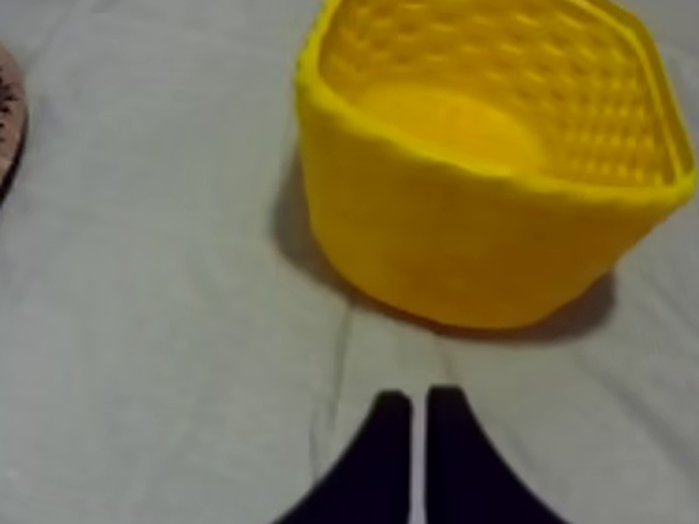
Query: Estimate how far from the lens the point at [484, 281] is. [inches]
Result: 12
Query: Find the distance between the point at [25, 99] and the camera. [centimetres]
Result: 40
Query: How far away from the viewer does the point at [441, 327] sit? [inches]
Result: 14
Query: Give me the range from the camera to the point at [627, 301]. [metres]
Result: 0.38
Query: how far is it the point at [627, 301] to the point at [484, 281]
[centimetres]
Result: 12
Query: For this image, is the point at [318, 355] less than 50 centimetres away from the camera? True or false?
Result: true
